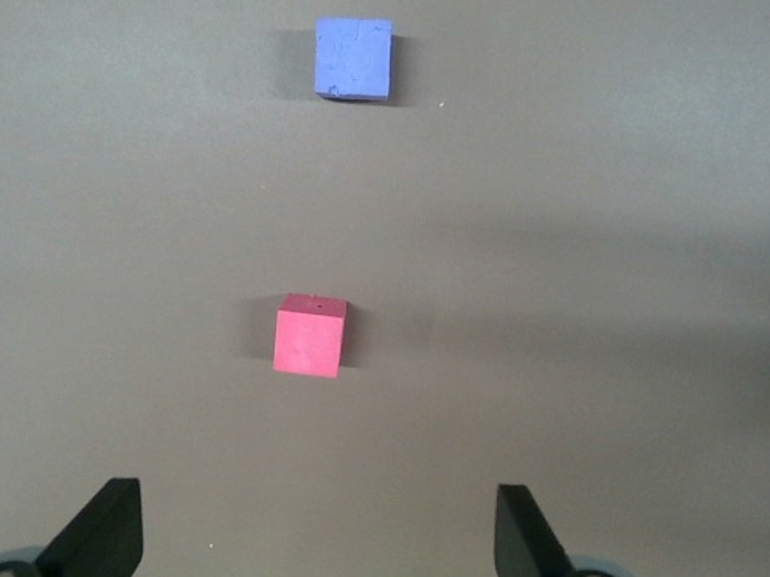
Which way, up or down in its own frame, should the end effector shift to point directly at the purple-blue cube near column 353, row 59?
Move the gripper up.
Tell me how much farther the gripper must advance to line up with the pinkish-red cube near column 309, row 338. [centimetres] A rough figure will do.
Still 39 cm.
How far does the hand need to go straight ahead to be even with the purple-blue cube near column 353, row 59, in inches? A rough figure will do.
Estimated 14 in.
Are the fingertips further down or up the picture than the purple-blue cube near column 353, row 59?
The fingertips are further down in the picture.
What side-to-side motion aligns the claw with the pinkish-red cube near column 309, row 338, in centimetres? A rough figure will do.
Maybe 3 cm left.
